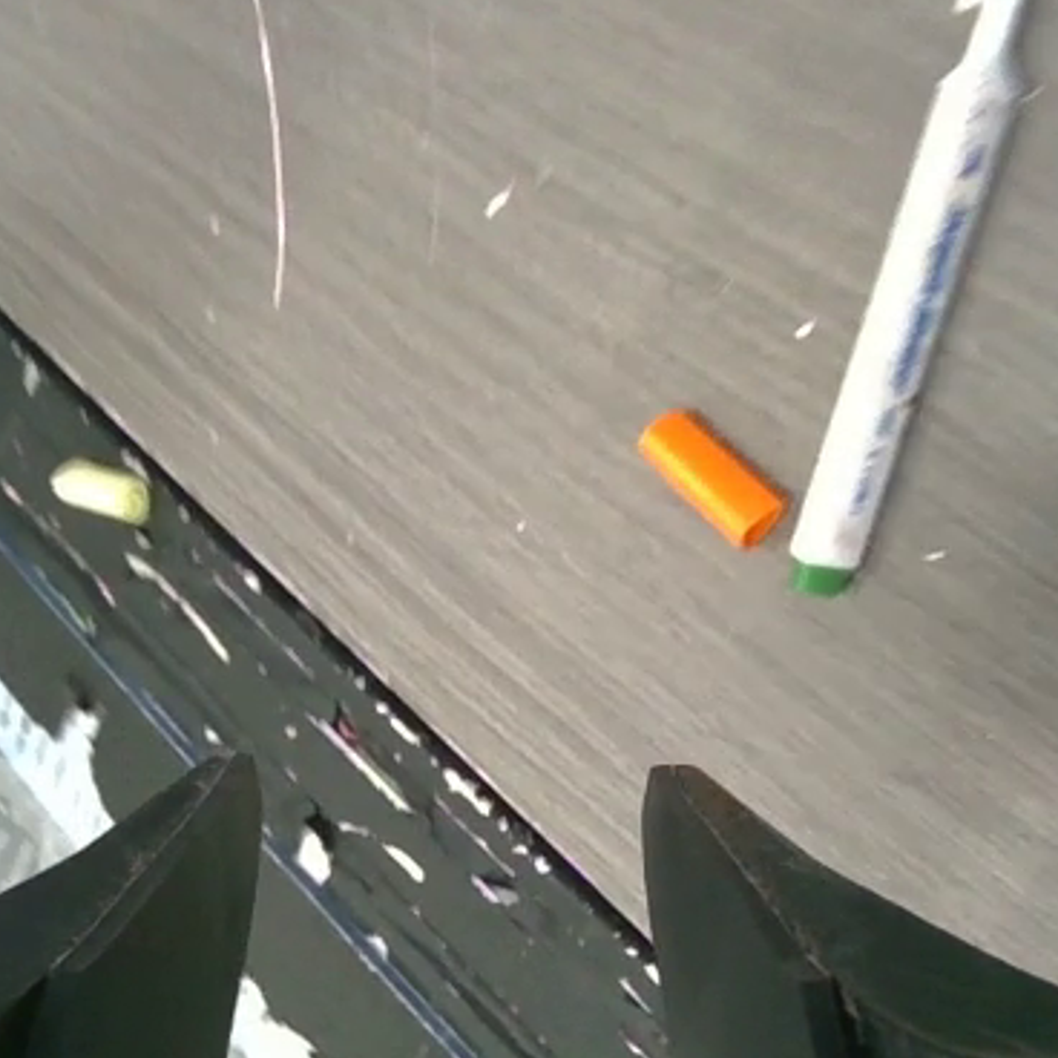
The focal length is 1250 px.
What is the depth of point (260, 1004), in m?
0.36
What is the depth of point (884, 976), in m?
0.08
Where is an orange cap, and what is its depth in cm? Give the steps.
Position in the image: (714, 481)
Edges: (651, 422), (768, 530)
Span in pixels = sqrt((768 - 651)^2 + (530 - 422)^2) = 159 px
Physical span: about 3.2 cm
Depth = focal length * physical span / span in pixels = 1250 * 3.2 / 159 = 25.2 cm
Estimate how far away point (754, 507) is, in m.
0.24
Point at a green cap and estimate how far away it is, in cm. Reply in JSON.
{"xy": [826, 582], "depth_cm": 23.3}
